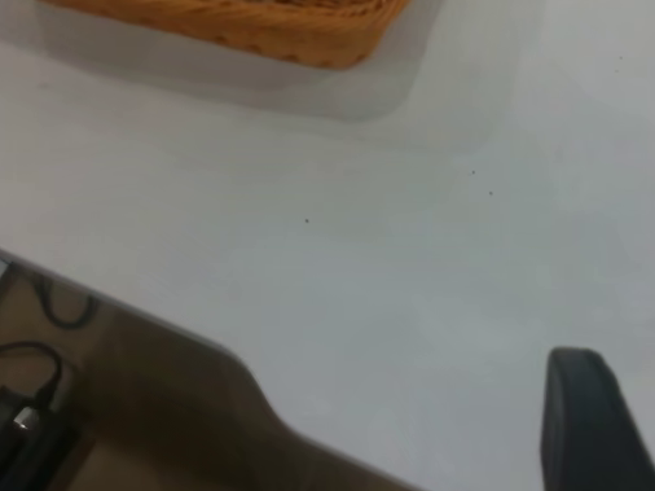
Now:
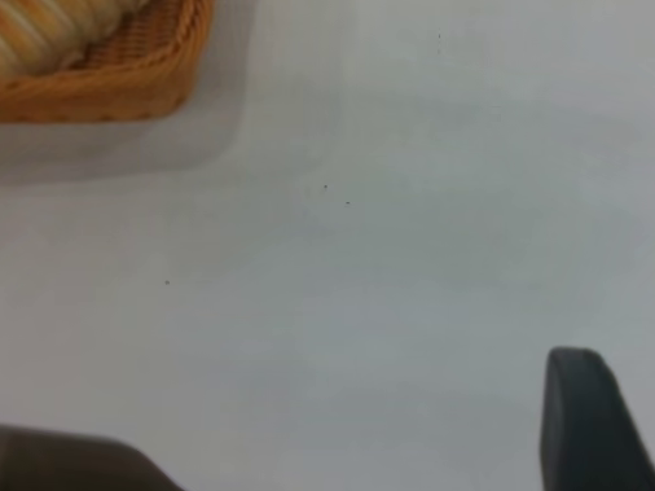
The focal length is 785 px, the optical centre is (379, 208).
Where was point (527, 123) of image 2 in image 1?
out of view
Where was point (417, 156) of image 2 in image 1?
[572, 167]
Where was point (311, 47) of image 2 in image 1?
[494, 38]
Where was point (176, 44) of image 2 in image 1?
[379, 2]
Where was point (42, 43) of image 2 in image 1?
out of view
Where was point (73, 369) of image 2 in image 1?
[205, 277]
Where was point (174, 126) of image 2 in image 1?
[347, 81]
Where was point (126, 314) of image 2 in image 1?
[263, 240]
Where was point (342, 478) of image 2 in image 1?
[424, 451]
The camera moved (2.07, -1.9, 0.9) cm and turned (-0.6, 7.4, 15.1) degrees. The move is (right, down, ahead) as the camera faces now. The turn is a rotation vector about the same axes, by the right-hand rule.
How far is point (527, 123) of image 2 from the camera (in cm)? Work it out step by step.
Same point in image 1: out of view, so can't triangulate
Depth by eye: about 49.0 cm
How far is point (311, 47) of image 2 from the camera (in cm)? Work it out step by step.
Same point in image 1: (494, 38)
Lens distortion: small
Corrected for the turn = (494, 38) rotated by (0.6, -7.4, -15.1) degrees = (344, 20)
Parallax in x = 344 - 311 = 33 px
Pixels from centre = 344 - 379 = -35 px
Depth = (focal length * move right - pixels from centre * move ahead) / parallax = (785 * 2.07 - (-35) * 0.9) / 33 = (1624.95 - (-31.5)) / 33 = 1656.45 / 33 = 50.2 cm
